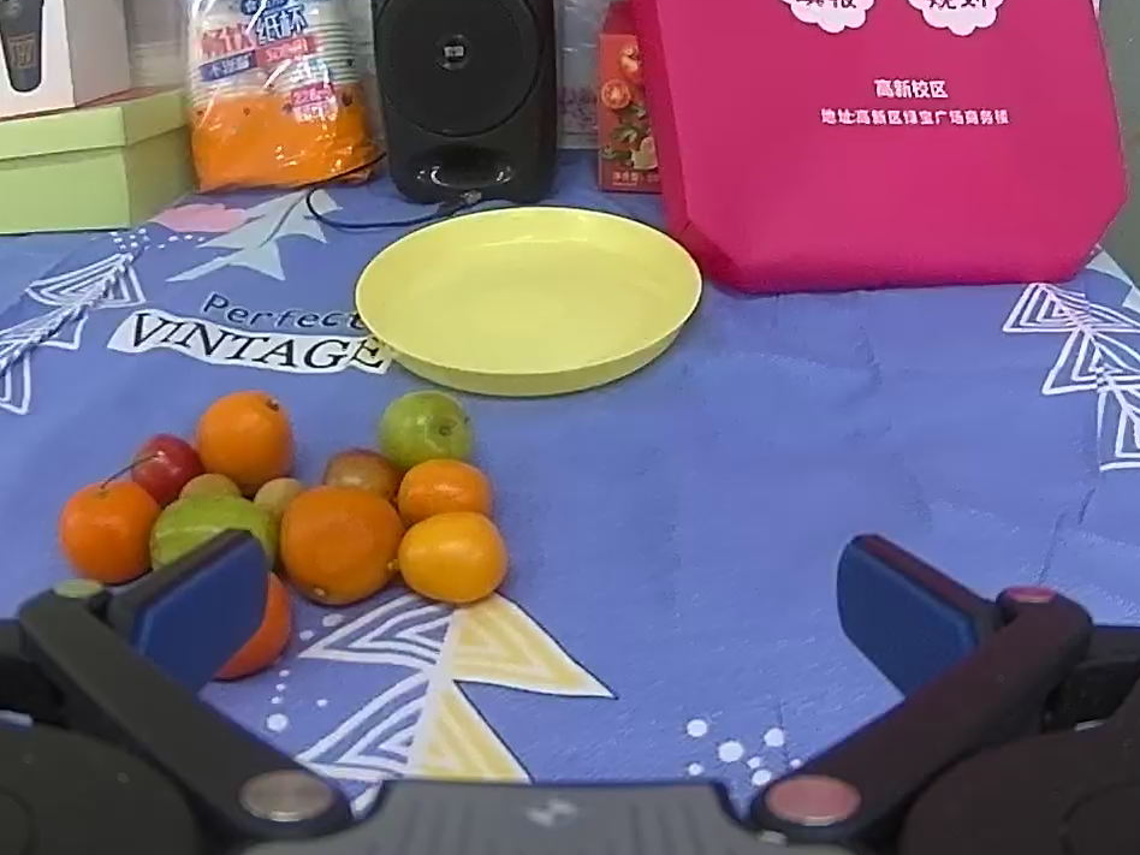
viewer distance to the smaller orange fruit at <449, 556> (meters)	0.280
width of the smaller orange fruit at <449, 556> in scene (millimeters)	35
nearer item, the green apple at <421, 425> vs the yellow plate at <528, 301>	green apple
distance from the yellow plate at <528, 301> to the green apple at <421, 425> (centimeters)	16.4
